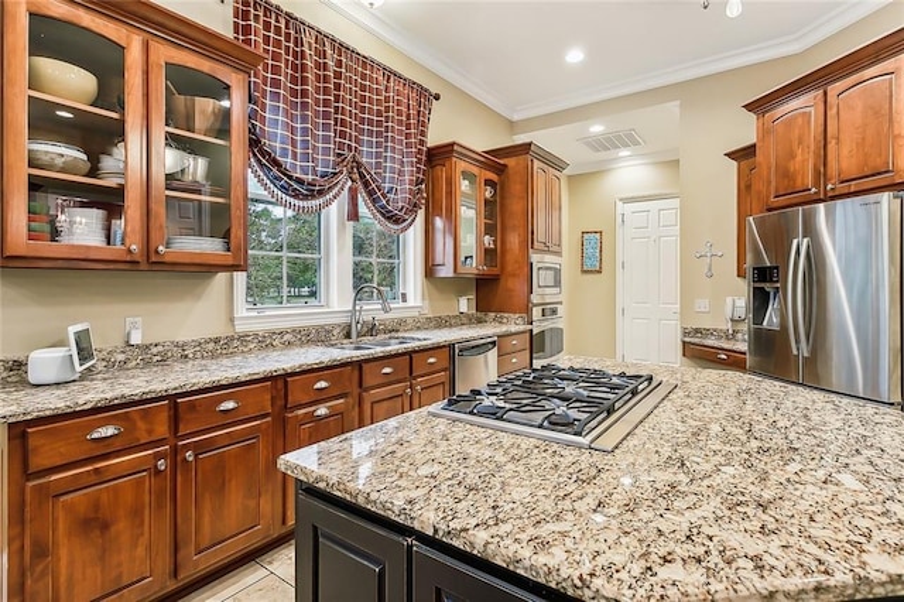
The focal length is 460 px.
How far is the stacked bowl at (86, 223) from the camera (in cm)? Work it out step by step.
Edge pixels: (58, 229), (108, 229)
Actual size ≈ 20.2 cm
Size in pixels = 108 − 58 = 50 px
Distance = focal length × actual size ÷ size in pixels = 460 × 20.2 ÷ 50 = 185.8 cm
